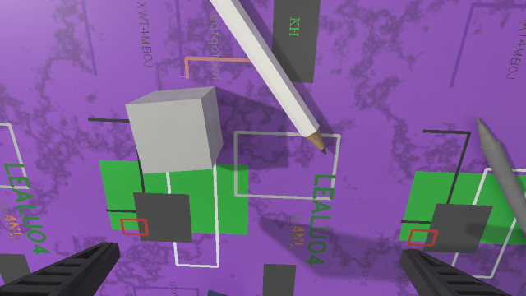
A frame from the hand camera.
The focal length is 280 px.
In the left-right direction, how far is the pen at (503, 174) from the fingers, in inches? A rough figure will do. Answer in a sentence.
I need to move sideways to line up with the pen at (503, 174), and the move is 5 in right.
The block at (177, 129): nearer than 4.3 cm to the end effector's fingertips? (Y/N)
N
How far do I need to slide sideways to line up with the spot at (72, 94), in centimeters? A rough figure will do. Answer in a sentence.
Taken left-right from the claw, the spot at (72, 94) is located 9 cm left.
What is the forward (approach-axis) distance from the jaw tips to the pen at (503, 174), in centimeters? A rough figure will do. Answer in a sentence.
Measured along the approach axis, the fingertips are short of the pen at (503, 174) by 4 cm.
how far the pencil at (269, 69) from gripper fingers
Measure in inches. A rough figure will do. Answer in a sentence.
Right now, the pencil at (269, 69) is 3 in from the gripper tips.
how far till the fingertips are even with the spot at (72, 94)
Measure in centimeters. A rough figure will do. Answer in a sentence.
For the fingertips to be even with the spot at (72, 94), the arm must advance 5 cm.
